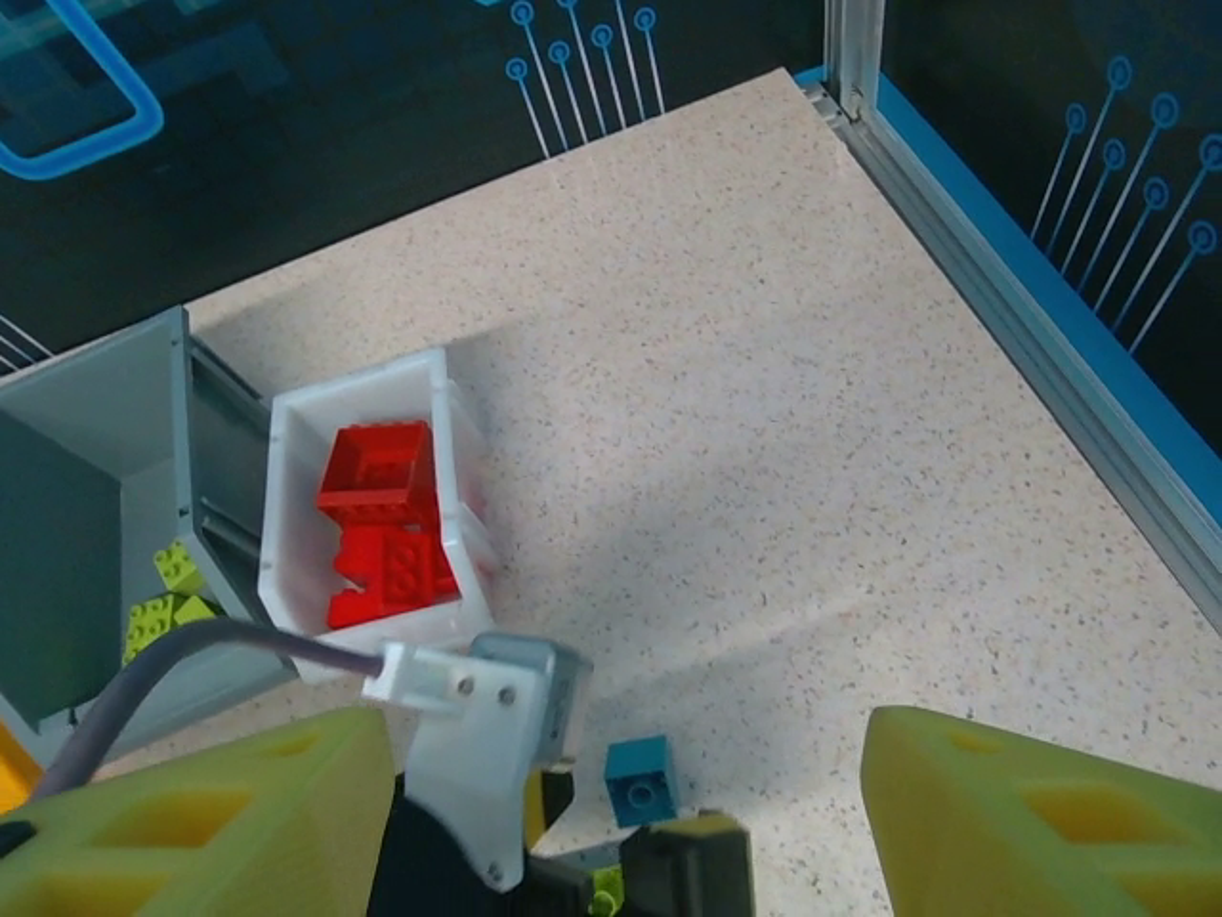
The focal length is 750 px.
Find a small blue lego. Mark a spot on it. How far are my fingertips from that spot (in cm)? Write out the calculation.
Where the fingertips would meet: pixel (624, 743), depth ≈ 9.3 cm
Small blue lego: pixel (638, 772), depth ≈ 37.0 cm
Ahead = object depth − fingertip depth = 37.0 − 9.3 = 27.7 cm
Right of the fingertips ≈ 1.1 cm
Down from the fingertips ≈ 11.7 cm
Distance = √(ahead² + right² + down²) = √(27.7² + 1.1² + 11.7²) = 30.1 cm
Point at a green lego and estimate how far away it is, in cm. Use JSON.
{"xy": [172, 572], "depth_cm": 50.2}
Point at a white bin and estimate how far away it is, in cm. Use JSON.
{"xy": [401, 390], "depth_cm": 48.7}
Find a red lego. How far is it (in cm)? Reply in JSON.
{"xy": [379, 482], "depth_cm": 49.3}
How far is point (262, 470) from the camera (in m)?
0.517
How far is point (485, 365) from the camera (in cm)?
56.6
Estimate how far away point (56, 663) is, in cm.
45.2
